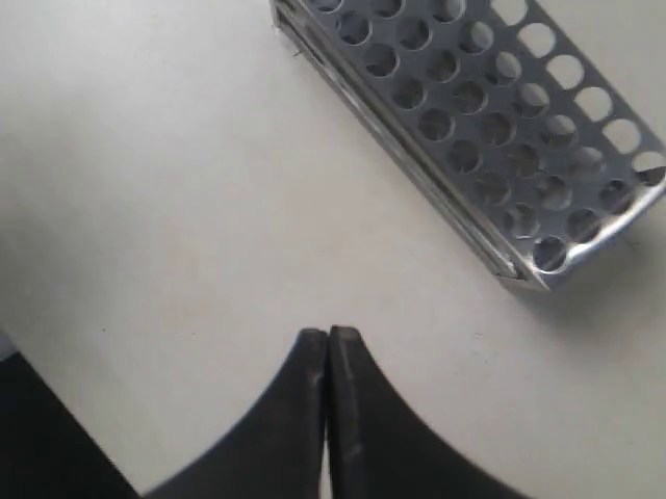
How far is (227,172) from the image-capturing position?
392 millimetres

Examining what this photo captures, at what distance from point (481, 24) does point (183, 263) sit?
26.3 cm

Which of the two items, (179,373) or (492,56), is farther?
(179,373)

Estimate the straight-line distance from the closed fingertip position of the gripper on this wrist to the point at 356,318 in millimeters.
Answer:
270

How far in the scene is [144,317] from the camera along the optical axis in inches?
15.08

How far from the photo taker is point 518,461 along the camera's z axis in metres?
0.383

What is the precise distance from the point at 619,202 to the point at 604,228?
0.74 inches

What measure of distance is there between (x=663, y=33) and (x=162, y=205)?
40.7cm

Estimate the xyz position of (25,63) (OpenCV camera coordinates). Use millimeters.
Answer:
(-232, -125, 392)

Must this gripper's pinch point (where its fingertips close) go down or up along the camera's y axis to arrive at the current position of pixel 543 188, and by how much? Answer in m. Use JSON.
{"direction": "up", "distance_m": 0.056}

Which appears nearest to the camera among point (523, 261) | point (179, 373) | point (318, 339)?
point (318, 339)

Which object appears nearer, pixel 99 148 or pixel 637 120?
pixel 637 120

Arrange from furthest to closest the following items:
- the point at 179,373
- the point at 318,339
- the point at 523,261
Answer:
the point at 179,373, the point at 523,261, the point at 318,339

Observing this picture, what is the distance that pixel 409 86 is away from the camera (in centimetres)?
31.6

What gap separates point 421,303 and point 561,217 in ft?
0.407

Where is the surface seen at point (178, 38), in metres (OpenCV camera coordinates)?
(-0.117, -0.145, 0.395)

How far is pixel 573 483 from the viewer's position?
15.05 inches

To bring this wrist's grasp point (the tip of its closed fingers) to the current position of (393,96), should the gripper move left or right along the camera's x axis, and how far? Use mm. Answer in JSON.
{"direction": "right", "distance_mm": 38}

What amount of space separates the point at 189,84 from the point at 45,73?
0.356ft

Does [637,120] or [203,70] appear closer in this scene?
[637,120]

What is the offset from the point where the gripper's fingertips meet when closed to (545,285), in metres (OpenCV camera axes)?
(0.129, 0.002, 0.190)

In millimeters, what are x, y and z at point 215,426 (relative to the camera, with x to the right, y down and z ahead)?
(-85, 145, 379)

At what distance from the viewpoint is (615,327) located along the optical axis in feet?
1.285

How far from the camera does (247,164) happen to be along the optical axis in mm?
393

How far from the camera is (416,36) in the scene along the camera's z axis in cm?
31.8

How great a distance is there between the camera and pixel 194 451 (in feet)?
1.238

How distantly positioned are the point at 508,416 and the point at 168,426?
251 millimetres
